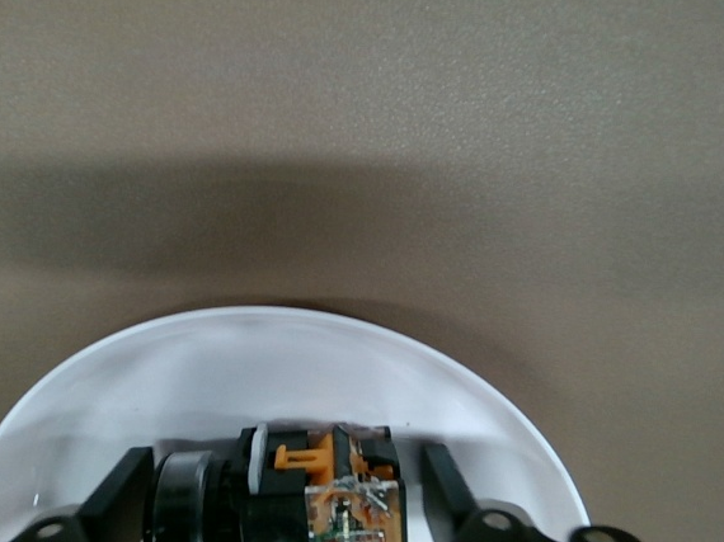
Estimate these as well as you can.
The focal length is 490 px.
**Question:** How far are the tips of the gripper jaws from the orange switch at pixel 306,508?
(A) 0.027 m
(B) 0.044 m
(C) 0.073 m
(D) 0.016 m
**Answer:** B

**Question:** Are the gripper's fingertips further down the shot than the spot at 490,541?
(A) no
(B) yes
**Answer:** A

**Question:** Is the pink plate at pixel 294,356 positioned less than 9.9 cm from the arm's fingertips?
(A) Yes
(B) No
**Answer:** A

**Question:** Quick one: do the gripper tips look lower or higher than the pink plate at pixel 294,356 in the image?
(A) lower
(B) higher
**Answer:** A

